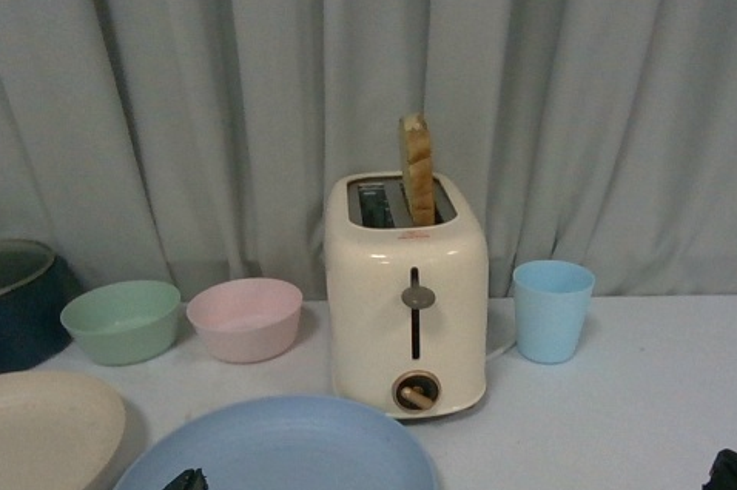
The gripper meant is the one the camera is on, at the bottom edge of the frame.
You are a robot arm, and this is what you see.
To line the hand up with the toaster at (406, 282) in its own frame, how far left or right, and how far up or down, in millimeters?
9 millimeters right / 123 millimeters down.
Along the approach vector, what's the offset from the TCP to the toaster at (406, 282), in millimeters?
336 millimeters.
